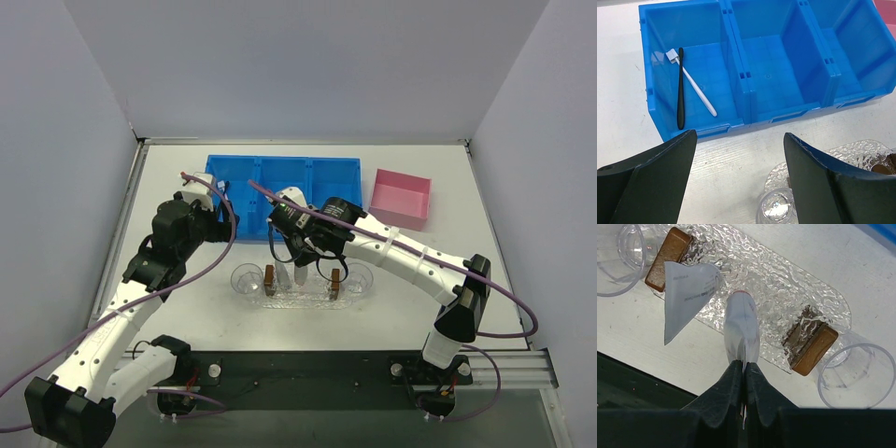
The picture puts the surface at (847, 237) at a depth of 30.5 cm.
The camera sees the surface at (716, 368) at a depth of 36.5 cm.
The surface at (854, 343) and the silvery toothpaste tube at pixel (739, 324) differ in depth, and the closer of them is the silvery toothpaste tube at pixel (739, 324).
